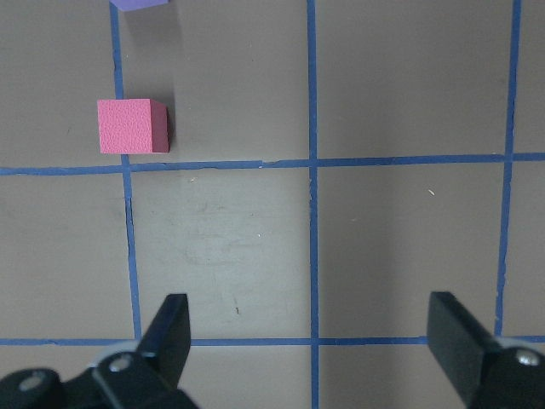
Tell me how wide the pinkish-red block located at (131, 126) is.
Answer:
Roughly 8.3 centimeters.
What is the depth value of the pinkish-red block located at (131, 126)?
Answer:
The camera is 44.3 centimeters from the pinkish-red block located at (131, 126).
